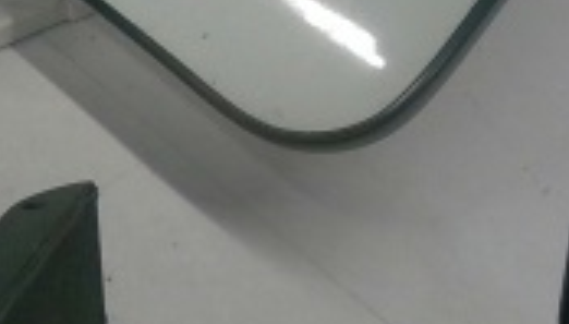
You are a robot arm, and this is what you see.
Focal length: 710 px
**Estimate how far from the lens point 547,31 is.**
approx. 257 mm

**Distance of point 214,240 from the lens?**
approx. 174 mm

**For this image, determine the depth of point 210,220.**
approx. 178 mm

**Judging from the image, how far is point 103,148 from point 204,155?**
approx. 27 mm

**How far away from the viewer does point 204,155 sit?**
approx. 191 mm

**Which has the larger distance to the camera, point 416,312 or point 1,315?**
point 416,312

